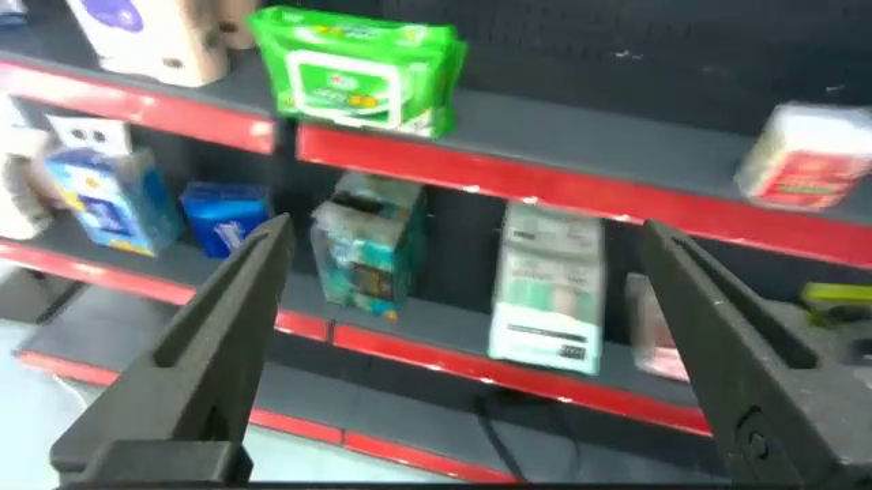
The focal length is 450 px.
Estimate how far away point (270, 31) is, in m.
0.433
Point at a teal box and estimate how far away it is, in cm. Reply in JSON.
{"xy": [116, 196], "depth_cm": 75.4}
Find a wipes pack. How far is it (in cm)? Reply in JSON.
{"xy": [364, 72], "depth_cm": 43.3}
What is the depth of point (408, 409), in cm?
107.1
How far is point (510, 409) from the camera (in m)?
1.100
